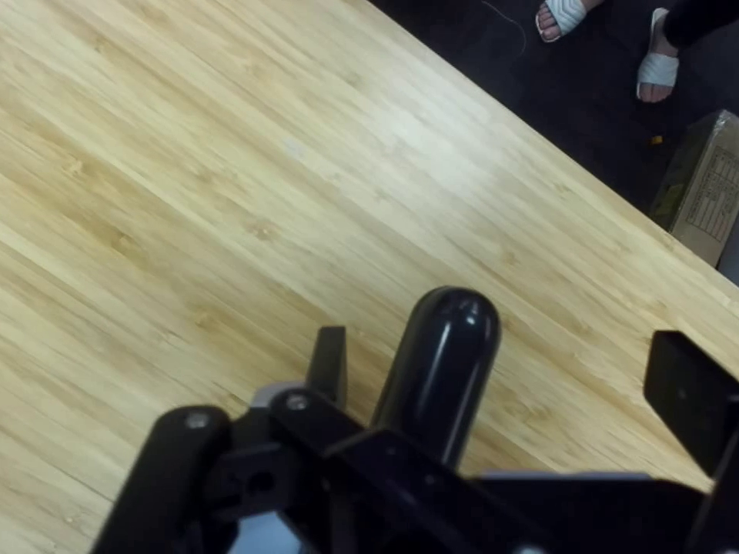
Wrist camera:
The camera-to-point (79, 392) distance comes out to 242 mm.
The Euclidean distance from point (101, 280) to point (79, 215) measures 30 mm.
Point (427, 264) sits 278 mm from the camera.
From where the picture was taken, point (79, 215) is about 251 mm away.
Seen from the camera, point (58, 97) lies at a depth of 255 mm.
